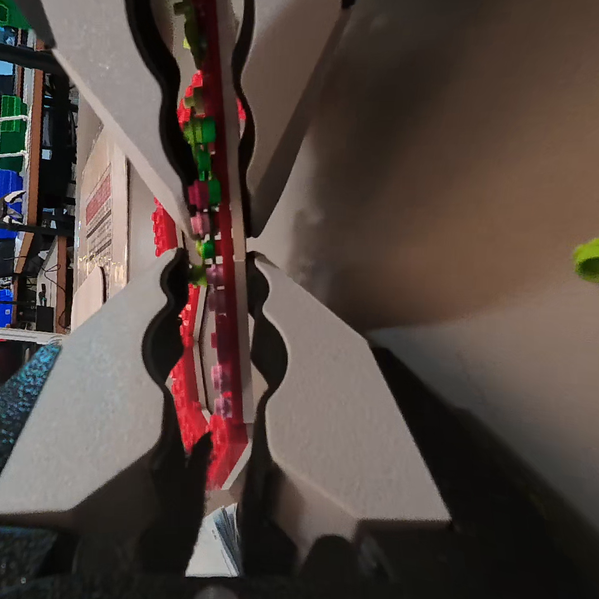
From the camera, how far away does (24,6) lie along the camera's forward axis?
0.284 ft

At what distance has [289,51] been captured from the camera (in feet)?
0.330

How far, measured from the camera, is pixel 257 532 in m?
0.161

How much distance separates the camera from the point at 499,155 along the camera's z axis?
10.3 cm

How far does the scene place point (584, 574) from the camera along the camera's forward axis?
0.286 feet

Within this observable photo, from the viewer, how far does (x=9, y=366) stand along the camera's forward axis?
270.9 cm

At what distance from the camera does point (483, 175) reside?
0.106 meters

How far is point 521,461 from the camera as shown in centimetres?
9.6

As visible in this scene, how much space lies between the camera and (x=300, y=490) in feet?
0.225
